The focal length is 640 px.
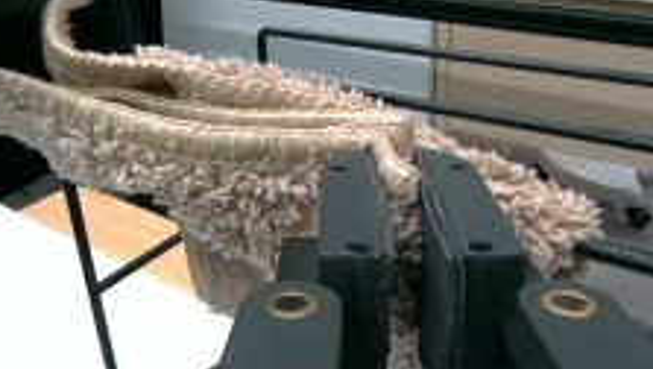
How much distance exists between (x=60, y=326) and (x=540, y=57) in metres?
1.130

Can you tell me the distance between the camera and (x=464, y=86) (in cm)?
148.2

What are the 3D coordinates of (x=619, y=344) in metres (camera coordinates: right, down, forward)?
(0.028, 0.015, 0.061)

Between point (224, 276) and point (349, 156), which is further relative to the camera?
point (224, 276)

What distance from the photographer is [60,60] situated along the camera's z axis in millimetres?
143

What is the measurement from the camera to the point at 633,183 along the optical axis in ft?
5.581

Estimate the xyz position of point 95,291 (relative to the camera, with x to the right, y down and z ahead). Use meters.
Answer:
(-0.085, 0.039, 0.238)

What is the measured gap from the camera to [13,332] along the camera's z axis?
1.659ft

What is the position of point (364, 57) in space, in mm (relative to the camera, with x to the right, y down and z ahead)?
(93, -310, 1536)

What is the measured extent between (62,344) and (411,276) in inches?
18.27

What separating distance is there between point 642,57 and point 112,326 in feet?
3.679

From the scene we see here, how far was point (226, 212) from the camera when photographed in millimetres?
124

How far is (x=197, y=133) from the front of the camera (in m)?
0.128

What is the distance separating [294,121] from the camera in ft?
0.418

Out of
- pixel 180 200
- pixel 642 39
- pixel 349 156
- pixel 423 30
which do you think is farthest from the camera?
pixel 423 30

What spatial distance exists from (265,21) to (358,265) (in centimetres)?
165.5

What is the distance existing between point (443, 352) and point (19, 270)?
578mm

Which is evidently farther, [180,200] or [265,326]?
[180,200]

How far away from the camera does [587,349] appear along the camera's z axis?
6.0 cm

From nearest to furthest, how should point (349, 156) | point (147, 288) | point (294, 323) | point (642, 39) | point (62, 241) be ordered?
point (294, 323) → point (349, 156) → point (147, 288) → point (62, 241) → point (642, 39)

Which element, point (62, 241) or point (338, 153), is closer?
point (338, 153)

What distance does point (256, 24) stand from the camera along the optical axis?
1.685m

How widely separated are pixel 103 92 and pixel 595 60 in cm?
130.0
